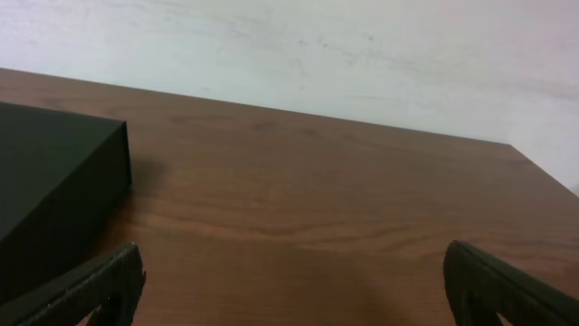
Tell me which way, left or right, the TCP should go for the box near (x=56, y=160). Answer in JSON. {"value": "left"}
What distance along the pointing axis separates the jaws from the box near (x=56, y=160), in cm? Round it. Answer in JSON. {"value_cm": 15}
